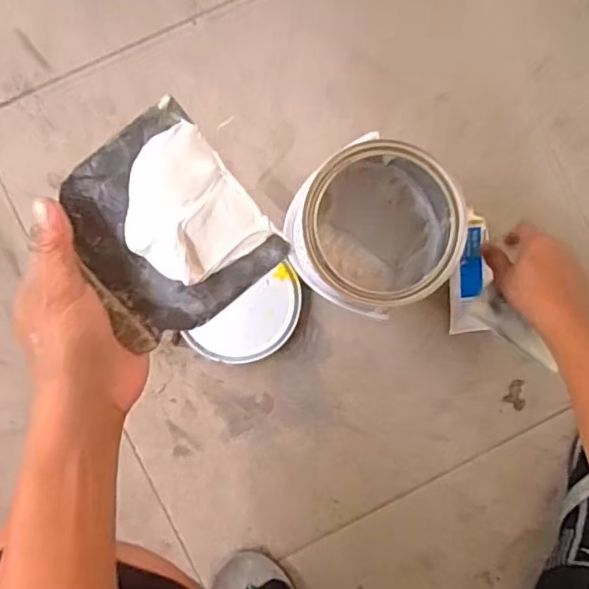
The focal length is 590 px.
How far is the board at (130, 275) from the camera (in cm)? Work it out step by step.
Endpoints: (94, 152), (219, 312)
Physical size ~ 12.0 cm
Apparent size = sqrt((219 - 94)**2 + (312 - 152)**2) = 203 px
Distance from the camera = focal length * physical size / apparent size = 590 * 12.0 / 203 = 34.9 cm
